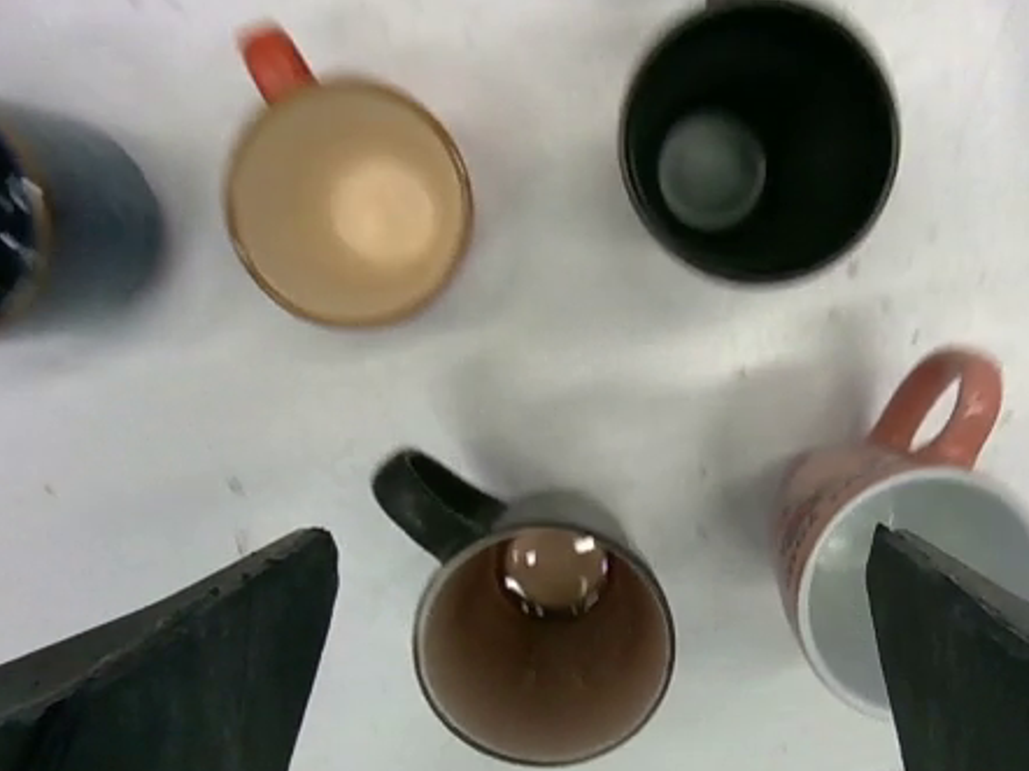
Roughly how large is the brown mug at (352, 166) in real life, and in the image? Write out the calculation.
Physical span ≈ 6.3 cm
Endpoints: (336, 325), (361, 80)
Apparent span = sqrt((361 - 336)^2 + (325 - 80)^2) = 246 px
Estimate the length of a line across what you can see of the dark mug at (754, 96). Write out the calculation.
Physical span ≈ 6.2 cm
Endpoints: (651, 52), (897, 158)
Apparent span = sqrt((897 - 651)^2 + (158 - 52)^2) = 268 px
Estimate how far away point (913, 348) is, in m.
0.308
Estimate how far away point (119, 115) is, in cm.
27.8
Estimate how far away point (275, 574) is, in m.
0.127
